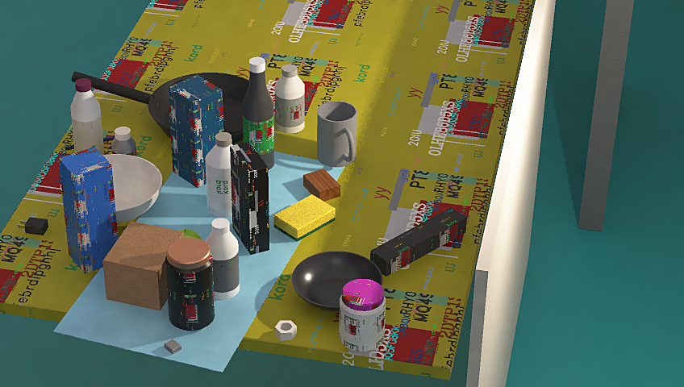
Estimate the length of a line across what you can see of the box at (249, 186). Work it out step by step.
Real size ≈ 20.3 cm
Opposite edges: (248, 142), (252, 254)
Size in pixels = √((252 − 248)² + (254 − 142)²) = 112 px
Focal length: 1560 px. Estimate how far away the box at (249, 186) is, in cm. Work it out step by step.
Depth = focal length × real size / size in pixels = 1560 × 20.3 / 112 = 282.8 cm
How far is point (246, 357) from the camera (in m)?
3.75
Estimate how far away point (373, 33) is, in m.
3.47
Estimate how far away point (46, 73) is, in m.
4.81
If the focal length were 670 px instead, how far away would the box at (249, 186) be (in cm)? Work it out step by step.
Depth = focal length × real size / size in pixels = 670 × 20.3 / 112 = 121.4 cm
